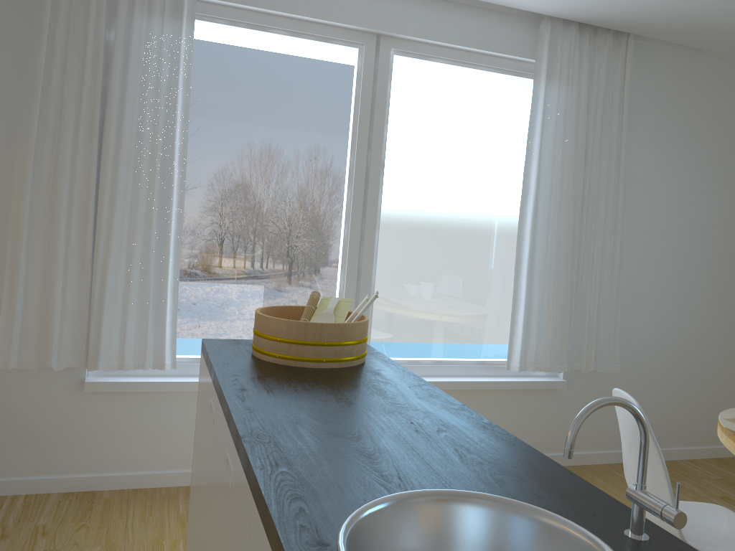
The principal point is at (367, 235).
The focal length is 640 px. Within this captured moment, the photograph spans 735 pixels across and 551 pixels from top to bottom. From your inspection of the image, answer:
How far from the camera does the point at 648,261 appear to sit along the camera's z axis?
13.5 ft

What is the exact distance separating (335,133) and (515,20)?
128 cm

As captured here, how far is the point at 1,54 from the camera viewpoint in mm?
2896

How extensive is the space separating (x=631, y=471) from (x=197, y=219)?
2291 mm

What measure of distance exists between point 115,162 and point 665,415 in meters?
3.73

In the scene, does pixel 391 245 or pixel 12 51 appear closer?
pixel 12 51

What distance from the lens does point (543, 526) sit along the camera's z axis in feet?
3.33

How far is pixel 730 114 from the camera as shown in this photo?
4301mm

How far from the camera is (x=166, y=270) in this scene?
10.1ft

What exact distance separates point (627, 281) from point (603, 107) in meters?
1.12

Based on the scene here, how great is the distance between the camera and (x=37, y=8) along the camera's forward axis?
2879mm

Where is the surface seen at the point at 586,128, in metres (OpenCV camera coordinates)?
(1.32, -0.64, 3.82)

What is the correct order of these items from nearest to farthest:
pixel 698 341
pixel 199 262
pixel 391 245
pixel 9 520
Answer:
pixel 9 520 < pixel 199 262 < pixel 391 245 < pixel 698 341

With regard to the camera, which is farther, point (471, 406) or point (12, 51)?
point (471, 406)

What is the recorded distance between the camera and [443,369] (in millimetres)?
3748

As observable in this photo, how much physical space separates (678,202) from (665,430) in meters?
1.52

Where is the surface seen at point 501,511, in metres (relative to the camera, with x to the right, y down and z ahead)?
(0.22, 0.46, 1.05)

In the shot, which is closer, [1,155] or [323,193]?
[1,155]

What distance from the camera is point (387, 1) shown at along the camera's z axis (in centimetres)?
348

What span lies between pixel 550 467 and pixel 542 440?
9.50 ft

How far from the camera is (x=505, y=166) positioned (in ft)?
12.7

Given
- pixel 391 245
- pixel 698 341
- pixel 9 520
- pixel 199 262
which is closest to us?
pixel 9 520

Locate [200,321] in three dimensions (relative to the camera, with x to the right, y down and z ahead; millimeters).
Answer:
(-872, 451, 3319)
